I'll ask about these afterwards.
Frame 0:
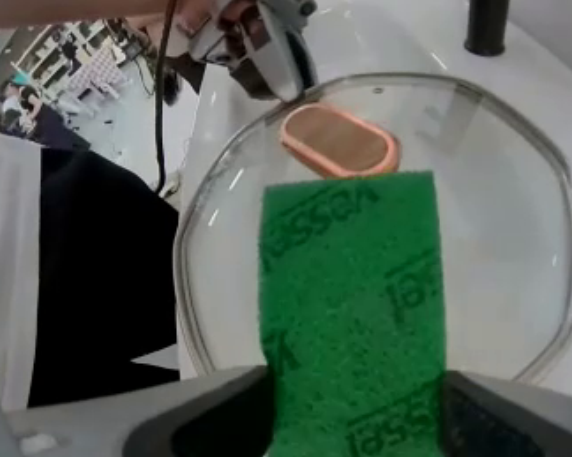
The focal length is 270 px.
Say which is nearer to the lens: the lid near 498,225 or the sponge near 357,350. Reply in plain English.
Between the lid near 498,225 and the sponge near 357,350, the one more in the foreground is the sponge.
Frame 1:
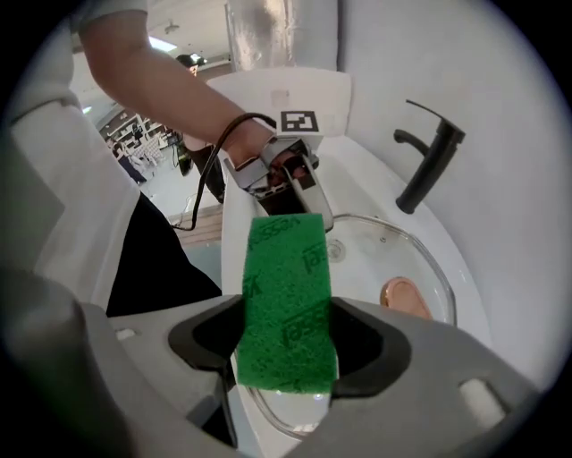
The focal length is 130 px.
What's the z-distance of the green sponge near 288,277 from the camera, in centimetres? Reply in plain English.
The distance from the camera to the green sponge near 288,277 is 10.5 centimeters.
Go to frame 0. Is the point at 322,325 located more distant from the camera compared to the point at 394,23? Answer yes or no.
No.
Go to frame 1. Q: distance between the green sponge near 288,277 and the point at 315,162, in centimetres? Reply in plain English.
As the crow flies, the green sponge near 288,277 to the point at 315,162 is 19.2 centimeters.
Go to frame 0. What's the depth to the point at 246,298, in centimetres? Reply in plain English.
The distance from the camera to the point at 246,298 is 20.0 centimeters.
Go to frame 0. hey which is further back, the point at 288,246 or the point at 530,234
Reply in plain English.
Measured from the camera, the farther of the point at 288,246 and the point at 530,234 is the point at 530,234.
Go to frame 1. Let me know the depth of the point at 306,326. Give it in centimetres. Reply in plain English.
Seen from the camera, the point at 306,326 lies at a depth of 9.3 centimeters.
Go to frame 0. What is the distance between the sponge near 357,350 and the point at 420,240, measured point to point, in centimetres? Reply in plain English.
Straight-line distance, the sponge near 357,350 to the point at 420,240: 4.4 centimeters.
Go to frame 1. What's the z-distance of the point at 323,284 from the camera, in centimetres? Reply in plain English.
Seen from the camera, the point at 323,284 lies at a depth of 10.1 centimeters.
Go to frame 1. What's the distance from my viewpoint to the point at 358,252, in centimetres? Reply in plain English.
Seen from the camera, the point at 358,252 lies at a depth of 29.5 centimeters.
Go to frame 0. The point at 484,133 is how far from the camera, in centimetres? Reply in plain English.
The z-distance from the camera to the point at 484,133 is 17.3 centimeters.
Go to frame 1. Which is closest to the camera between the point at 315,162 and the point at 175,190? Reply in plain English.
Of the point at 315,162 and the point at 175,190, the camera is closer to the point at 315,162.
